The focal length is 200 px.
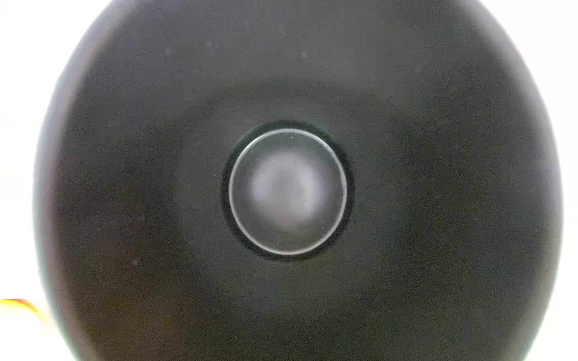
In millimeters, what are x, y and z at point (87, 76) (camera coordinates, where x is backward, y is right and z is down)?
(-51, -49, -27)

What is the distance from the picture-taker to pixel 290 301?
0.109m

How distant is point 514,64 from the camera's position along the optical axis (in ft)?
0.178

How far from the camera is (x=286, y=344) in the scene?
7.4cm

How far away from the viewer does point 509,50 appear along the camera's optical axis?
53 millimetres

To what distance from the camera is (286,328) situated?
0.073 metres

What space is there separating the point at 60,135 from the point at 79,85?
0.013 metres

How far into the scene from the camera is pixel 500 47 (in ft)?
0.173

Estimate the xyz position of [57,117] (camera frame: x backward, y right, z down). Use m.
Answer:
(-0.050, -0.055, -0.017)

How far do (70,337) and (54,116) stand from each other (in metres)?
0.051

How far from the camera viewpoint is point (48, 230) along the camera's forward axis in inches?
1.99

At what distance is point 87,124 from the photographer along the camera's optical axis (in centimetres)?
5.5

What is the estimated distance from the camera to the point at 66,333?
0.050 m

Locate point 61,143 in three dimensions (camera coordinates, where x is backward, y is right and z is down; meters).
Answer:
(-0.051, -0.056, -0.011)
